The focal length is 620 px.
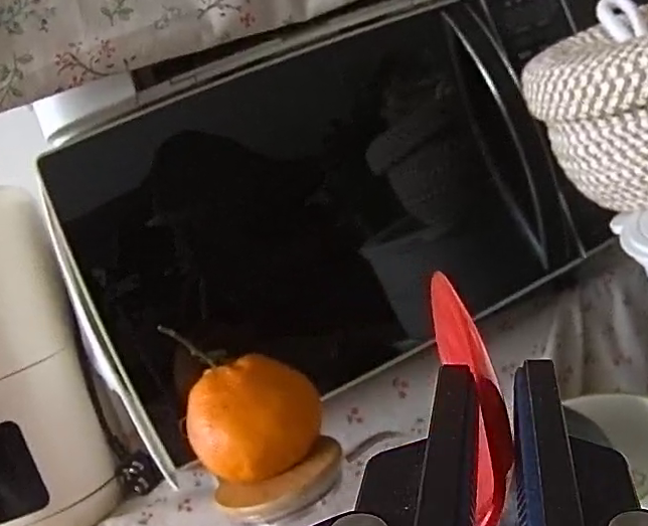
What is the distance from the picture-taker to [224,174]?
0.533 metres

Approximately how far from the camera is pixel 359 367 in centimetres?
56.8

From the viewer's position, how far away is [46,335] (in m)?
0.603

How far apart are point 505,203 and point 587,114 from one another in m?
0.214

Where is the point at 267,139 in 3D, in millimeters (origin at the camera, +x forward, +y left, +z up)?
(540, 43, 90)

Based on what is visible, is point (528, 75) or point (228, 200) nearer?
point (528, 75)

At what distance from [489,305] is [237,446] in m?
0.269

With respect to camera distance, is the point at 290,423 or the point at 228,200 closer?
the point at 290,423

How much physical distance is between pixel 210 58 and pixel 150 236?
135mm

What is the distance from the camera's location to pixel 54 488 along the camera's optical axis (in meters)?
0.568

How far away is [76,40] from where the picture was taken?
18.43 inches

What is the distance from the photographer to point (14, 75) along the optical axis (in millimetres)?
446

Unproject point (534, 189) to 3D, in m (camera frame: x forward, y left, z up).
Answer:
(0.599, -0.176, 0.061)

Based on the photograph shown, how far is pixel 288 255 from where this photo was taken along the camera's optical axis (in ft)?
1.805

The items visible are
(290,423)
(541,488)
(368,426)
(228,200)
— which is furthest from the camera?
(368,426)

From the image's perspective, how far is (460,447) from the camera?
0.094m

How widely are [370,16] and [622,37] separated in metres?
0.209

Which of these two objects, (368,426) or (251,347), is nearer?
(251,347)

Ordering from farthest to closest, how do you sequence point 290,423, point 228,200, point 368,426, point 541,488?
point 368,426 > point 228,200 > point 290,423 > point 541,488

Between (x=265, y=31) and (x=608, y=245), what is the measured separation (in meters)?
0.376

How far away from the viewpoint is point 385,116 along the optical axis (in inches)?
22.24

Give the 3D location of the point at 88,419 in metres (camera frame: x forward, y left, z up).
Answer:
(0.610, 0.208, -0.136)

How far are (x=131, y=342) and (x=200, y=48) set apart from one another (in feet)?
0.696
